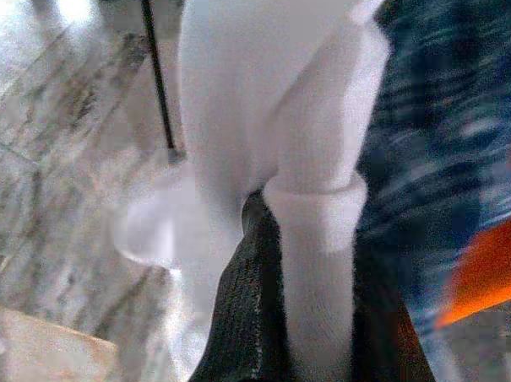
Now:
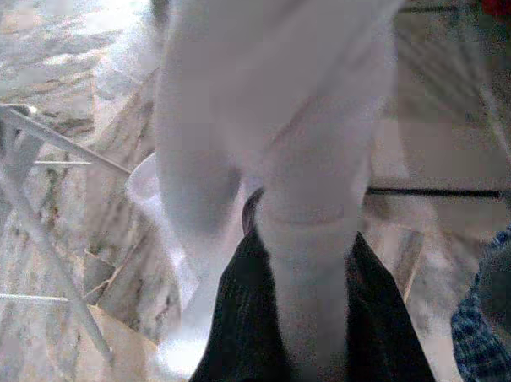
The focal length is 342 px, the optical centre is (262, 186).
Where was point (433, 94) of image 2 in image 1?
hidden
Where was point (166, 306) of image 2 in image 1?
[70, 285]
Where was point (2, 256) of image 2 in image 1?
out of view
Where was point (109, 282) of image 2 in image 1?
out of view
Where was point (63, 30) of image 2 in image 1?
out of view
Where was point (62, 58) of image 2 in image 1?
out of view
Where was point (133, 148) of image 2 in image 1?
[18, 135]
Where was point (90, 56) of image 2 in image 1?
out of view
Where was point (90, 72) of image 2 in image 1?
out of view
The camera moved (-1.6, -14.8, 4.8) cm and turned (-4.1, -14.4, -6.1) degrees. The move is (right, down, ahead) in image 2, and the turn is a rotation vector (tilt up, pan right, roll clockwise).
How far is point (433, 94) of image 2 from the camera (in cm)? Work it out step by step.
In image 1: hidden, so can't triangulate
Estimated depth ≈ 86.2 cm
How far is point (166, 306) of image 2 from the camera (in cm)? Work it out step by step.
In image 1: (70, 285)
Lens distortion: small
Corrected for the turn = (70, 285) rotated by (4.1, 14.4, 6.1) degrees = (166, 236)
Parallax in y = 236 - 306 = -70 px
Pixels from centre = 236 - 186 = 50 px
Depth = (focal length * move down - pixels from centre * move ahead) / parallax = (342 * (-14.8) - 50 * 4.8) / (-70) = (-5061.6 - 240) / (-70) = -5301.6 / (-70) = 75.7 cm
